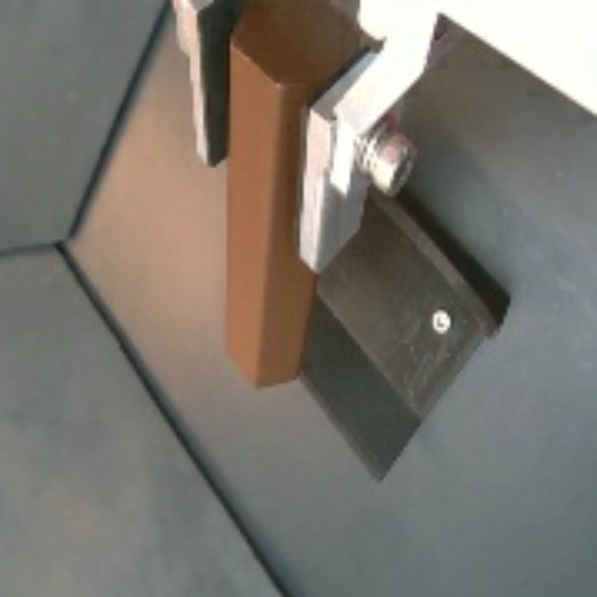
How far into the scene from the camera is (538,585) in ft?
1.05

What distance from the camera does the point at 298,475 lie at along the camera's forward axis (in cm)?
38.1

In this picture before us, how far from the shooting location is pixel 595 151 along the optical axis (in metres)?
0.29

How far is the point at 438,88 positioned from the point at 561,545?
0.21 metres

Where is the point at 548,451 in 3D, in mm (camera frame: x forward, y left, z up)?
(311, -142, -66)

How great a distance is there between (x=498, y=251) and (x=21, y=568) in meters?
0.37

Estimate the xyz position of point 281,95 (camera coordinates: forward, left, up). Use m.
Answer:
(0.116, 0.004, 0.034)

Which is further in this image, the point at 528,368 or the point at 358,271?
the point at 358,271

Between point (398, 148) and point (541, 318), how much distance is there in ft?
0.76

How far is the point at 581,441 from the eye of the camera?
304 mm

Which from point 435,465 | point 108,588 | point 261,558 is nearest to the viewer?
point 435,465

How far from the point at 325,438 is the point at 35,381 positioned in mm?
241

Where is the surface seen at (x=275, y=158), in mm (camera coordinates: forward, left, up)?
(126, 6, 26)

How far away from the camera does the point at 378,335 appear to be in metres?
0.34

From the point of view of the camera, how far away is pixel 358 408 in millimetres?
328

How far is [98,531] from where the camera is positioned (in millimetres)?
382

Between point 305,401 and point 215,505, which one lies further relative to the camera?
point 215,505

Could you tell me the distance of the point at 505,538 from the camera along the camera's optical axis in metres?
0.33

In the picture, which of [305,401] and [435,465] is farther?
[305,401]

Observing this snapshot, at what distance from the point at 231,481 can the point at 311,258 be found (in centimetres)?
29.9

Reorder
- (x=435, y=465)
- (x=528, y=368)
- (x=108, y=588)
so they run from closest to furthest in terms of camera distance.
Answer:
(x=528, y=368) → (x=435, y=465) → (x=108, y=588)

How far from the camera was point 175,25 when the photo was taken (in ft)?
1.26
